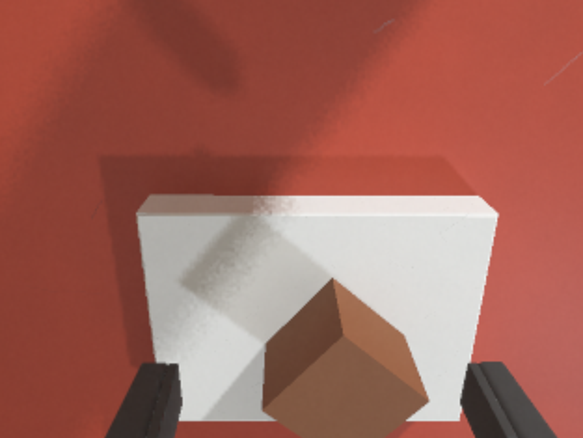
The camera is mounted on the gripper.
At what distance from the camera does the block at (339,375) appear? 15.1 cm
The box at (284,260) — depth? 17.8 cm
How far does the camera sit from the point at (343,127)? 18.4 cm
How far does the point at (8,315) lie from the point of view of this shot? 20.8 cm
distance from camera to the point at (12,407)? 22.5 cm
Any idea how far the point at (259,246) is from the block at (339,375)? 5.2 cm
